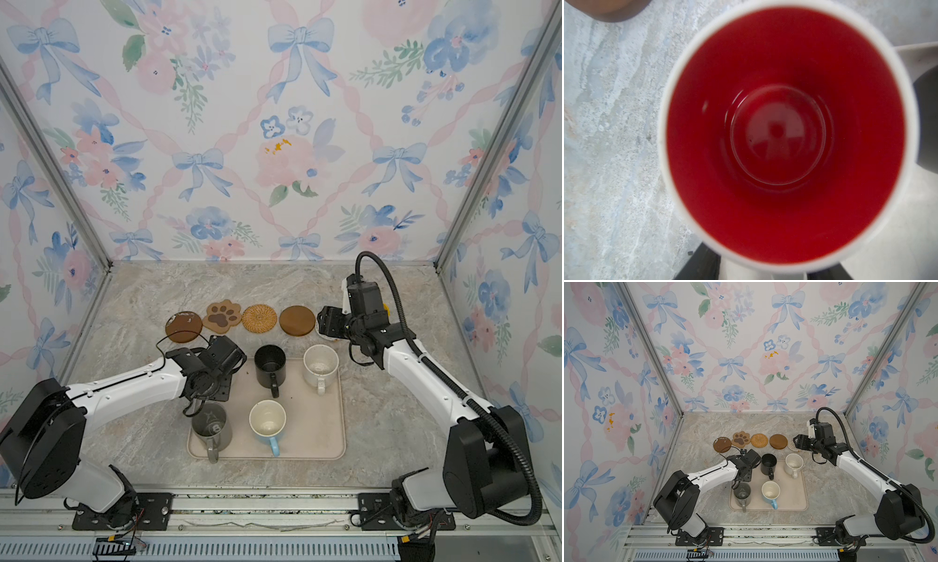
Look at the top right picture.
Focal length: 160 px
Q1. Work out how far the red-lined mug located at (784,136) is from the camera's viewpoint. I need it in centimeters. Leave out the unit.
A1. 12.5

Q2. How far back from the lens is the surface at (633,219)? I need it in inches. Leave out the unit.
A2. 6.4

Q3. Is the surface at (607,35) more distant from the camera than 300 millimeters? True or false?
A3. False

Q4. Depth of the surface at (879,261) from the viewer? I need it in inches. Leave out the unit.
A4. 4.8

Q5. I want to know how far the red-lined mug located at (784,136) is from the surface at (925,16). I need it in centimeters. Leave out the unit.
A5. 13.1

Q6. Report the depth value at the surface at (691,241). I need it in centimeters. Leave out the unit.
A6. 15.4

